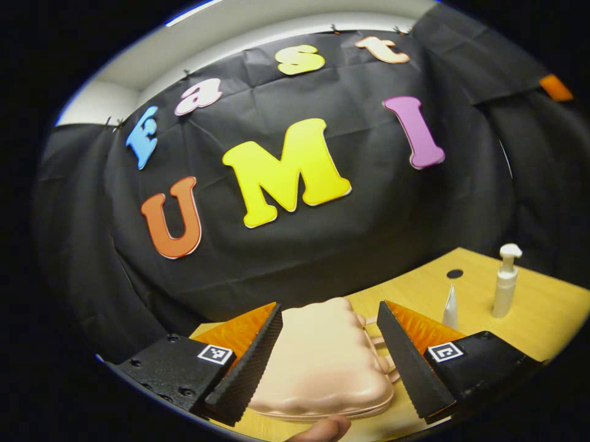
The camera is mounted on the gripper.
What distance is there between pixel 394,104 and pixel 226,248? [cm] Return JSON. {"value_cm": 71.2}
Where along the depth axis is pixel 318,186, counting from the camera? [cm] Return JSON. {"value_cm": 49.4}
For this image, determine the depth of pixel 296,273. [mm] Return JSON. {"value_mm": 538}
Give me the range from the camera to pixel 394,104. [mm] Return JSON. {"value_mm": 437}
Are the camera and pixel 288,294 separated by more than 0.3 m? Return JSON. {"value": true}
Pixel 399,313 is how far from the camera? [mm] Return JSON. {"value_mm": 102}
